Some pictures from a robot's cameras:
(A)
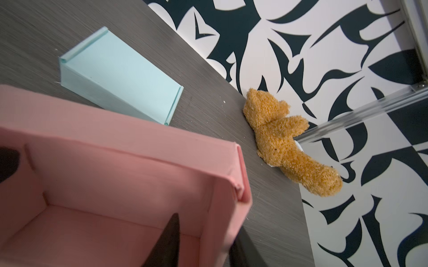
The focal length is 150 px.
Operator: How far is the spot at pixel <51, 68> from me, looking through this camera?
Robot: 8.3 inches
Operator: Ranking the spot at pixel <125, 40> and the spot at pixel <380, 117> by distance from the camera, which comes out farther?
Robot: the spot at pixel <380, 117>
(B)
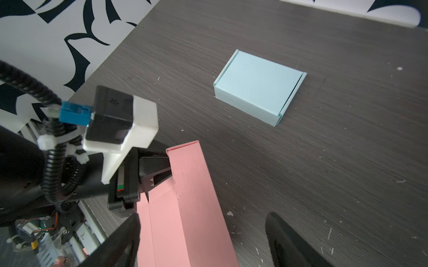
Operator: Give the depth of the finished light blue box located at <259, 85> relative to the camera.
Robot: 11.8 inches
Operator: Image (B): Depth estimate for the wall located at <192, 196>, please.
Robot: 6.0 inches
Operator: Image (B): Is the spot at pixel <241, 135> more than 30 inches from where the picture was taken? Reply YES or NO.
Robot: NO
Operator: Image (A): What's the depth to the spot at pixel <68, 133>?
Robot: 2.7 inches
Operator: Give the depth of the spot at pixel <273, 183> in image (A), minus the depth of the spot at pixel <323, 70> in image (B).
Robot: 4.8 inches
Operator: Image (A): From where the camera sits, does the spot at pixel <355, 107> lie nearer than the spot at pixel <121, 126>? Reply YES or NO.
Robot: NO
